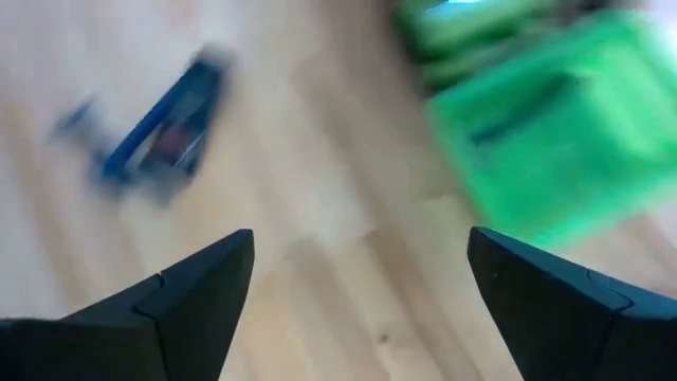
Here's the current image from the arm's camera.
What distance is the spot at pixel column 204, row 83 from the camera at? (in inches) Somewhere near 11.2 in.
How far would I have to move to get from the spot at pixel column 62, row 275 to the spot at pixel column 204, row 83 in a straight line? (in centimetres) My estimate is 19.6 cm.
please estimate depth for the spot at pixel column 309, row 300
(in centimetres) It's about 26.7 cm away.
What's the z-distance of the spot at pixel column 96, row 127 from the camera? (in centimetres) Estimated at 29.7 cm.
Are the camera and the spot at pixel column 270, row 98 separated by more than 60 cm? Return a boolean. False
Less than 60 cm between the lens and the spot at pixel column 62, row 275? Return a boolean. True
